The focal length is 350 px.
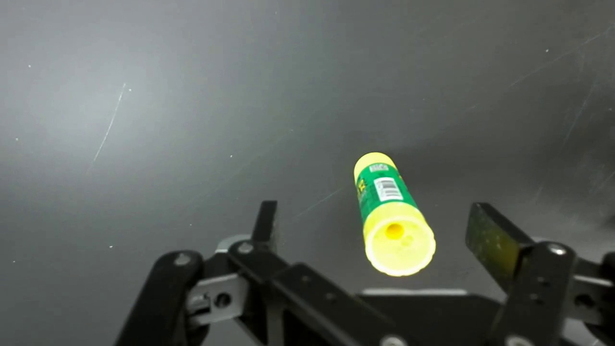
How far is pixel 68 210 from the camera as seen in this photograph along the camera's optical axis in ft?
0.97

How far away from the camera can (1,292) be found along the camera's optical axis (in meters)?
0.33

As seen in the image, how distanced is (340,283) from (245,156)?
135 millimetres

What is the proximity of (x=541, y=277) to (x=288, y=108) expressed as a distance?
195 mm

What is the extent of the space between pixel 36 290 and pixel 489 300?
385mm

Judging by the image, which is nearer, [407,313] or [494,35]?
[407,313]

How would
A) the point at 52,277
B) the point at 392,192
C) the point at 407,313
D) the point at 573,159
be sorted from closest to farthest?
the point at 407,313 < the point at 392,192 < the point at 573,159 < the point at 52,277

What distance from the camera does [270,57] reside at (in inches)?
9.69

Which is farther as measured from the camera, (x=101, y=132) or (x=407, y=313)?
(x=101, y=132)

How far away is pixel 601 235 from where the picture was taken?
270 mm

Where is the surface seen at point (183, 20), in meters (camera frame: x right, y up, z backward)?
(-0.087, 0.106, -0.243)

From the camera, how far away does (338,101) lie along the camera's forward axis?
252 mm

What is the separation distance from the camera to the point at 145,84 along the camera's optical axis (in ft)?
0.85

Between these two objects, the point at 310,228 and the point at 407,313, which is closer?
the point at 407,313

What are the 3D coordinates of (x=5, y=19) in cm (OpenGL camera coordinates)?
(-21.6, 11.0, -25.1)

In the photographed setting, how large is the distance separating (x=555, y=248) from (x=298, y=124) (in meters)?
0.18

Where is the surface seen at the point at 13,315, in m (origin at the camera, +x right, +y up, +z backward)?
(-0.282, -0.134, -0.336)

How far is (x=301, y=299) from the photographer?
8.5 cm

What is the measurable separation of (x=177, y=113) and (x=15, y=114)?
0.13 m

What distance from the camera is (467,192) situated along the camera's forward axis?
0.27m

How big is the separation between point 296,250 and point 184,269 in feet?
0.64

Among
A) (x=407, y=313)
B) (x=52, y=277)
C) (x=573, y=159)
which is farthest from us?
(x=52, y=277)

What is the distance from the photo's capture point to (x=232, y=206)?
0.28 meters
